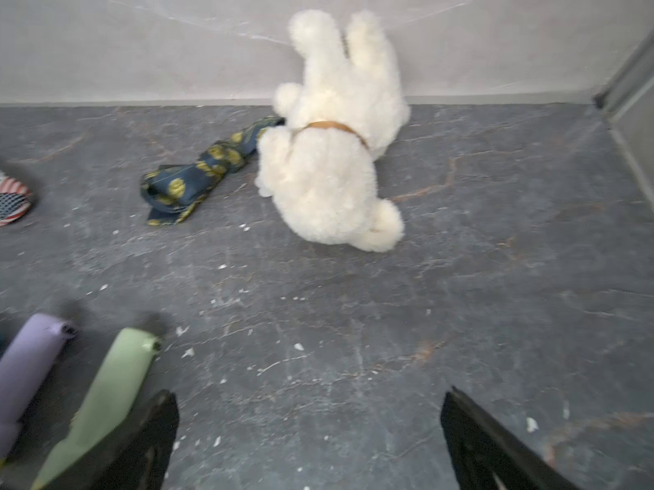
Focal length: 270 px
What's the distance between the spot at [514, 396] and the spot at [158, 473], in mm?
Roughly 281 millimeters.

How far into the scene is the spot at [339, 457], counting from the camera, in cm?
Estimated at 22.9 centimeters.

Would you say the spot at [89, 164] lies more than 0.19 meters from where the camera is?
yes

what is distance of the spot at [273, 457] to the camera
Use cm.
Maybe 22.9 centimeters.

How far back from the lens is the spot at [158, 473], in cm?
Its depth is about 6.7 centimeters.

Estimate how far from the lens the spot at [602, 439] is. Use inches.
Estimated at 9.2 inches.

